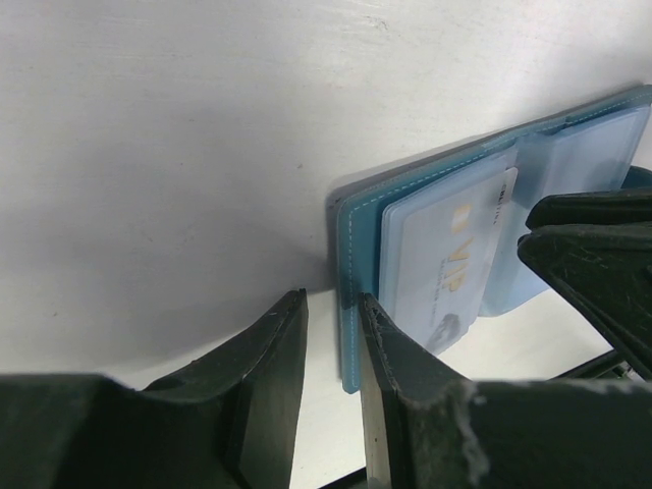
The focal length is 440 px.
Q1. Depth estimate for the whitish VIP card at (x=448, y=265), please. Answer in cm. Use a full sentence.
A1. The distance between the lens and the whitish VIP card at (x=448, y=265) is 16 cm.

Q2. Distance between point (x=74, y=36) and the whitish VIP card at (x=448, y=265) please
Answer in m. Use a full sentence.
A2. As the crow flies, point (x=74, y=36) to the whitish VIP card at (x=448, y=265) is 0.13 m.

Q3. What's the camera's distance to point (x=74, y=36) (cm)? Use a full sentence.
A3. From where the picture was taken, point (x=74, y=36) is about 8 cm away.

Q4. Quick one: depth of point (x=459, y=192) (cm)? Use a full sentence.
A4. Relative to the camera, point (x=459, y=192) sits at a depth of 15 cm.

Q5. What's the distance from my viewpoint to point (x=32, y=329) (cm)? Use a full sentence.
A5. From the lens, point (x=32, y=329) is about 11 cm away.

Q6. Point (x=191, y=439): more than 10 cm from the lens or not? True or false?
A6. False.

